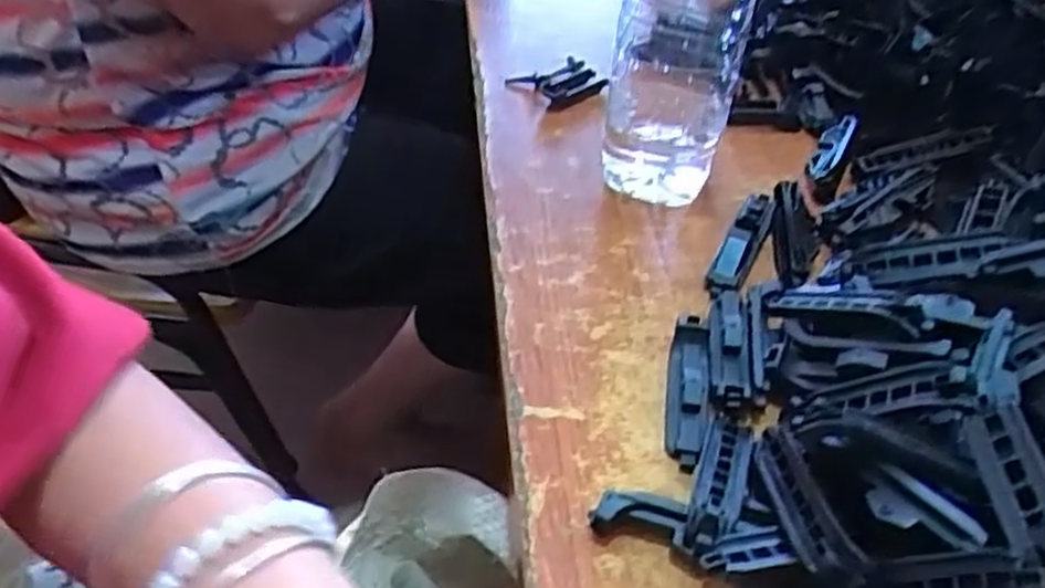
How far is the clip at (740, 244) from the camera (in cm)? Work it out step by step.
Edges: (767, 194), (717, 293)
True size ≈ 5.8 cm
Size in the image = √((767 − 717)² + (293 − 194)²) = 111 px
Focal length ≈ 830 px
Depth = focal length × true size ÷ size in the image = 830 × 5.8 ÷ 111 = 43.4 cm
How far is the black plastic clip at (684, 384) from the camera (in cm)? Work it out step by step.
Edges: (693, 315), (684, 470)
True size ≈ 6.8 cm
Size in the image = √((693 − 684)² + (470 − 315)²) = 155 px
Depth = focal length × true size ÷ size in the image = 830 × 6.8 ÷ 155 = 36.4 cm
